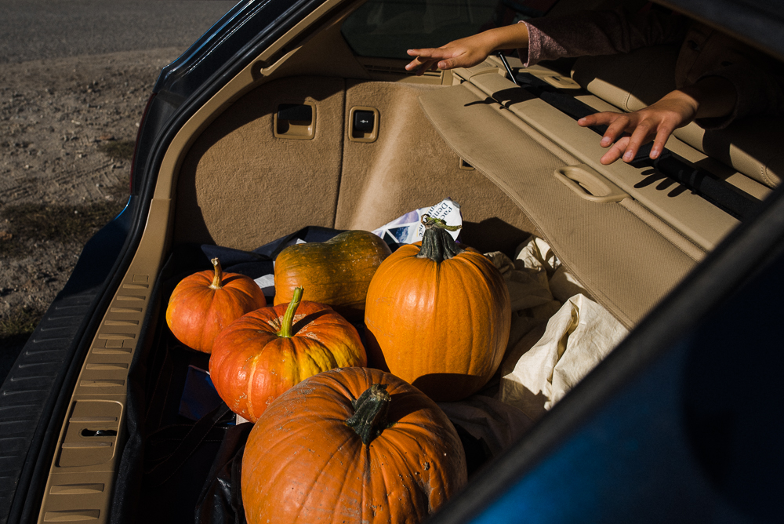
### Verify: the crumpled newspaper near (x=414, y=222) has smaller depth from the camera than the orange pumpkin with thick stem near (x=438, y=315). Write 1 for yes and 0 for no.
0

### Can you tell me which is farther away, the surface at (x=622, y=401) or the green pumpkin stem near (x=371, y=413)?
green pumpkin stem near (x=371, y=413)

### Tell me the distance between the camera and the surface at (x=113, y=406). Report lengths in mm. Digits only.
861

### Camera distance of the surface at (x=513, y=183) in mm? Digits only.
848

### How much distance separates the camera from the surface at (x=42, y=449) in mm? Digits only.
794

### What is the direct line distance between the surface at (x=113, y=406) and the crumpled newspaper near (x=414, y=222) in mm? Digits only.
643

